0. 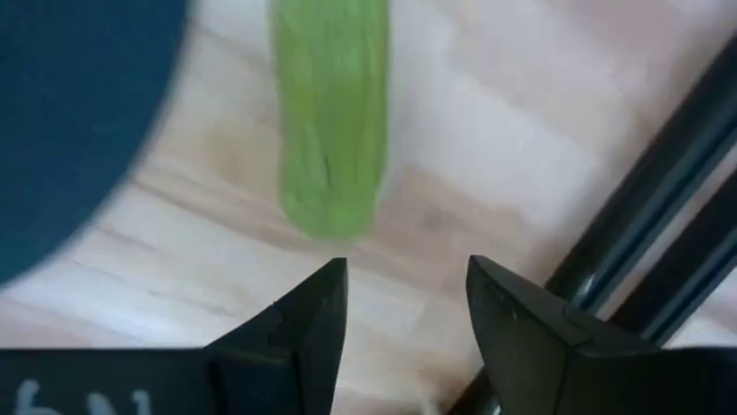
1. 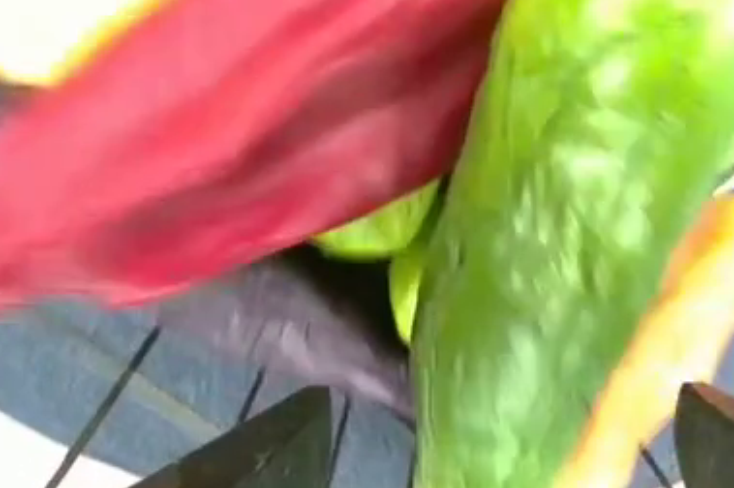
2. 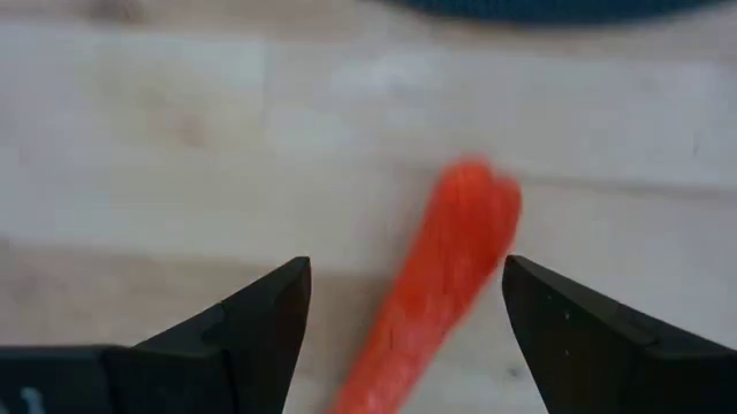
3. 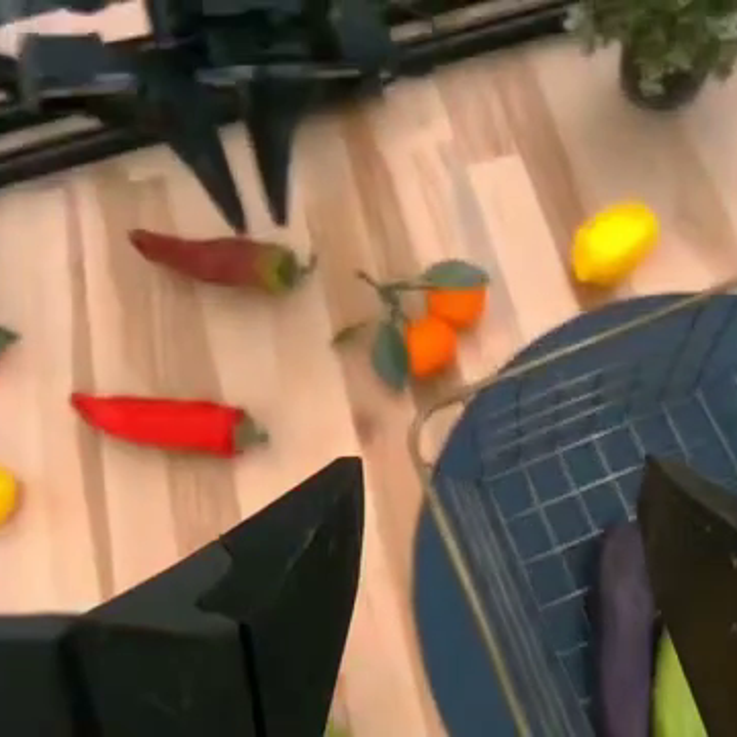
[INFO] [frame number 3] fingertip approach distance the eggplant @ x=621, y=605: 20.7 cm
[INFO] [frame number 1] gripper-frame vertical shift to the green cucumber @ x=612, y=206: 3.7 cm up
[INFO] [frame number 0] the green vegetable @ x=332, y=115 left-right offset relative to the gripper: 2.7 cm left
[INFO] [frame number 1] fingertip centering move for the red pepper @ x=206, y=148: 4.6 cm left; 4.5 cm up
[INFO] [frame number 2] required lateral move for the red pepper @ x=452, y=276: Right
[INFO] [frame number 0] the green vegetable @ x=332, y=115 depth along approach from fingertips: 5.8 cm
